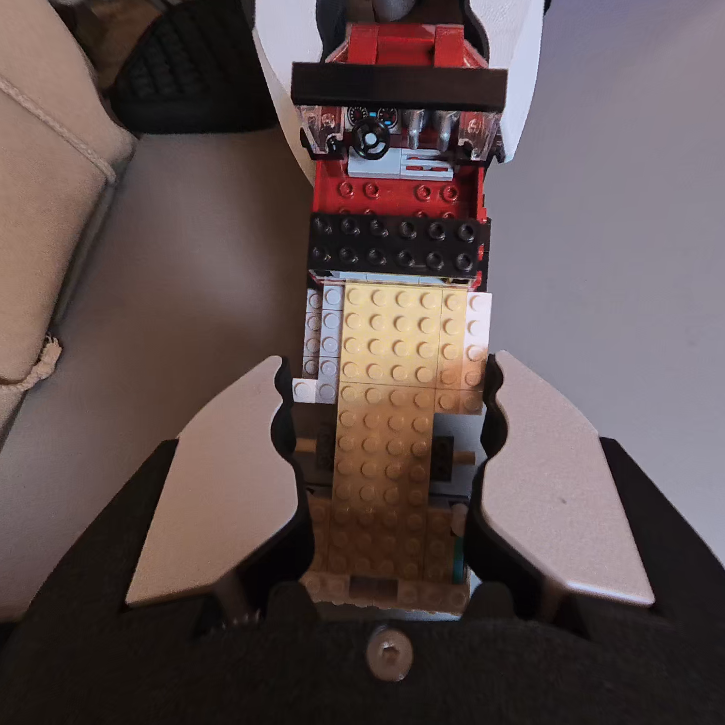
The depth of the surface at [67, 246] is 26 cm.
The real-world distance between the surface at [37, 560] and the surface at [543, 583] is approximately 25 cm.
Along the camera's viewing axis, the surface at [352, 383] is 13 cm out.
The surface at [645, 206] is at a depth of 18 cm.
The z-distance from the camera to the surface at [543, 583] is 6 cm.
